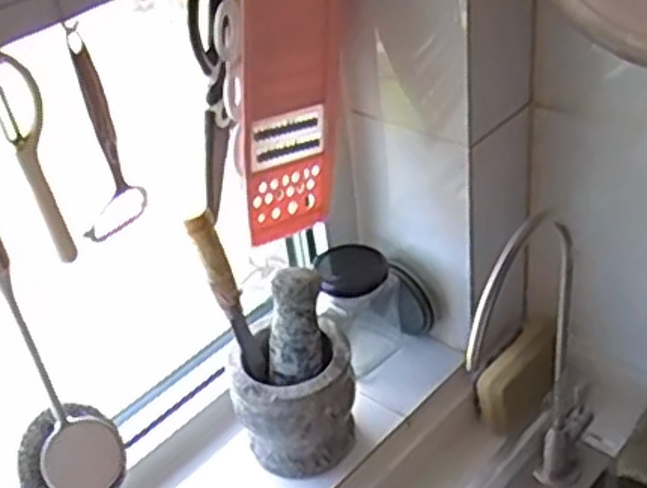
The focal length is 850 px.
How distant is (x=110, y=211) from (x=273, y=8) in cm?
21.5

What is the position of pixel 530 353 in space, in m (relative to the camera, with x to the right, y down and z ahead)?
(0.193, 0.102, 0.792)

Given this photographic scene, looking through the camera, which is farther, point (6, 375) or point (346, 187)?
point (346, 187)

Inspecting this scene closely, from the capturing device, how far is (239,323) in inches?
27.56

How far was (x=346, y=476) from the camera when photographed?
728 mm

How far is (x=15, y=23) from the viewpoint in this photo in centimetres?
51.9

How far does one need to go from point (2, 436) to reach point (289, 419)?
0.215 m

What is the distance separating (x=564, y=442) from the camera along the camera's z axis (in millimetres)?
768

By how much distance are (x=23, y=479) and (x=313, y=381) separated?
0.227m

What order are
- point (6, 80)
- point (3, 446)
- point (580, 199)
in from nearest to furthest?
1. point (6, 80)
2. point (3, 446)
3. point (580, 199)

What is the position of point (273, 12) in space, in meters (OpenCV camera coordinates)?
(-0.041, -0.186, 0.695)

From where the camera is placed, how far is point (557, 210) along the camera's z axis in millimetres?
805

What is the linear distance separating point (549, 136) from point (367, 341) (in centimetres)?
26.9

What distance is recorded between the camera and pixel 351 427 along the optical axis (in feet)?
2.464

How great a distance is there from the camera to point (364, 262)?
807 millimetres

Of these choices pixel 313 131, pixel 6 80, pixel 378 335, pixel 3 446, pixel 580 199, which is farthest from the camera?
pixel 378 335

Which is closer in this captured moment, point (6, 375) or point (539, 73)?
point (6, 375)

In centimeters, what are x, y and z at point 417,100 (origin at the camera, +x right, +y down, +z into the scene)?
(8.7, -13.2, 78.9)

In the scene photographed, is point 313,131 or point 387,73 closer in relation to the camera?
point 313,131

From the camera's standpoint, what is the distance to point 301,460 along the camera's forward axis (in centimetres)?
71.5

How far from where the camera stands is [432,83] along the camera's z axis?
0.767 meters

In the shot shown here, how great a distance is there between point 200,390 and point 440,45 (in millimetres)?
357

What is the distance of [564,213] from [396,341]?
0.671 ft
